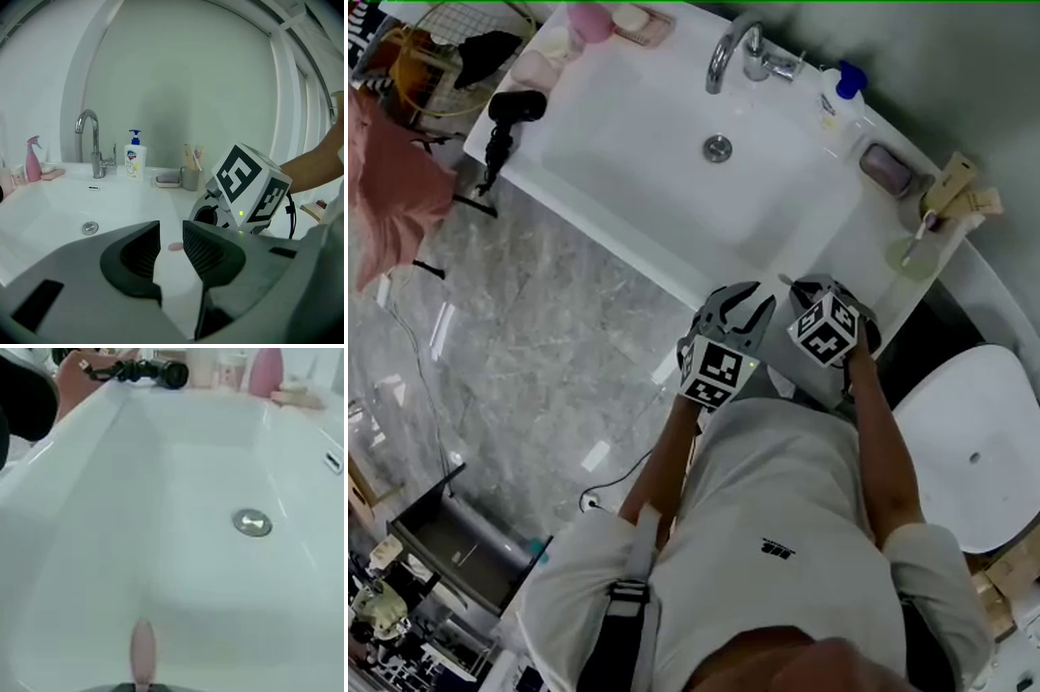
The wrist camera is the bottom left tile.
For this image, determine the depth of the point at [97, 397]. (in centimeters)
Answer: 43.9 cm.
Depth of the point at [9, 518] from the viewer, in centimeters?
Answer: 18.0 cm.
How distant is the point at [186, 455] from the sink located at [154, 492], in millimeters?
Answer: 159 mm.
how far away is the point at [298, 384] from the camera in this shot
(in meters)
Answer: 0.501 m.
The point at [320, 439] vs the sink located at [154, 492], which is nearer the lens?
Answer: The point at [320, 439].
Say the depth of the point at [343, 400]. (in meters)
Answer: 0.444 m.
